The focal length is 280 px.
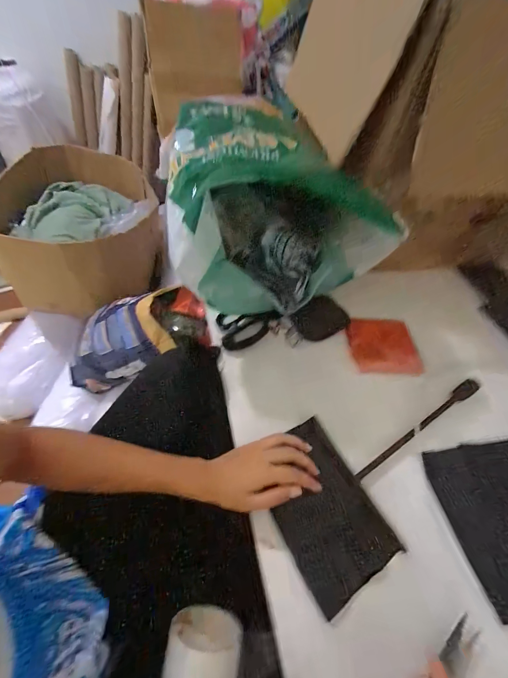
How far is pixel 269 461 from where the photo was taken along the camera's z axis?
34.1cm

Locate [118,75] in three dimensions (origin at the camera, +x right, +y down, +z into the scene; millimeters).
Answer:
(-659, -1280, 1354)

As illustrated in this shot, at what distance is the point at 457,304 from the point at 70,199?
144.6 cm

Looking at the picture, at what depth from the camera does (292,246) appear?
48.8cm

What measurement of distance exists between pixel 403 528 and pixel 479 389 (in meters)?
0.278

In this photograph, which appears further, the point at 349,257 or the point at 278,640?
the point at 349,257

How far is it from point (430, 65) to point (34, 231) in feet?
4.457

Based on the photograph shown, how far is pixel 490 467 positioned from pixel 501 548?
0.328 ft

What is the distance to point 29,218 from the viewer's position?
112.0 centimetres

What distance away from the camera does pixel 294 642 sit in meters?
0.305

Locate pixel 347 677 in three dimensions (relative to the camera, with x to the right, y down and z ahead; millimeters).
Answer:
(92, 333, 282)

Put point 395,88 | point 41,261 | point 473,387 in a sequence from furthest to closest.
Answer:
point 41,261
point 473,387
point 395,88

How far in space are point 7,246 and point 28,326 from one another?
51.7cm

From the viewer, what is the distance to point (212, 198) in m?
0.395

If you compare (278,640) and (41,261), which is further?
(41,261)

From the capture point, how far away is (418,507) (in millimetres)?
380

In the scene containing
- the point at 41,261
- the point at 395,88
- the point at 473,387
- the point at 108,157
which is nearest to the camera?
the point at 395,88

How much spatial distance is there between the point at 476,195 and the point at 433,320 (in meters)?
0.246

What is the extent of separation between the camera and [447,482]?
0.400 m

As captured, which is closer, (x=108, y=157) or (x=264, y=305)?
(x=264, y=305)

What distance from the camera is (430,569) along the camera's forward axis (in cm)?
33.8

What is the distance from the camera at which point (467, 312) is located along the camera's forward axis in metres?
0.613

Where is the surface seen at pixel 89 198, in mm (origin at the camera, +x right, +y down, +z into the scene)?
(-727, -623, 1233)
